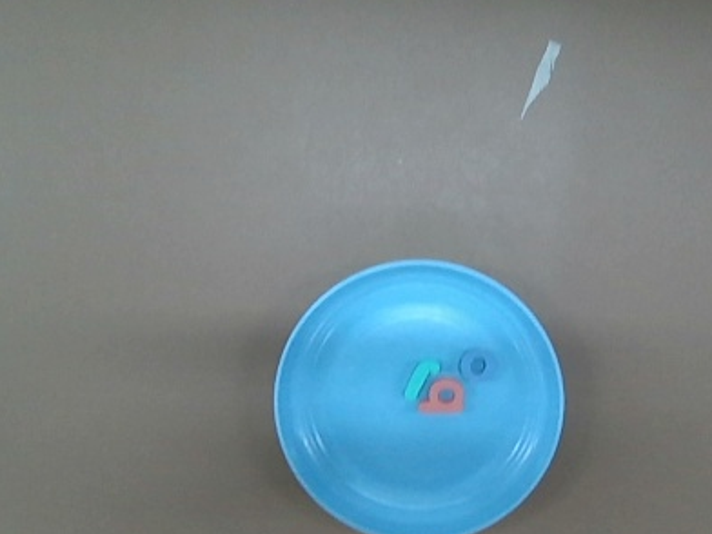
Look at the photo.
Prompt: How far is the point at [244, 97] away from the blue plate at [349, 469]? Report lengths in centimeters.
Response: Roughly 27.0 centimeters.

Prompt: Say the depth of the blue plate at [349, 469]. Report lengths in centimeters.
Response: It's about 49.5 centimeters away.

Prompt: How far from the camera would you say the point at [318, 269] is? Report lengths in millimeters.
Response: Depth: 502 millimeters.

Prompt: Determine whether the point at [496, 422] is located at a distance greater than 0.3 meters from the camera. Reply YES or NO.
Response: YES

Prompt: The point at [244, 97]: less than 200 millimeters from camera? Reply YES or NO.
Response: NO

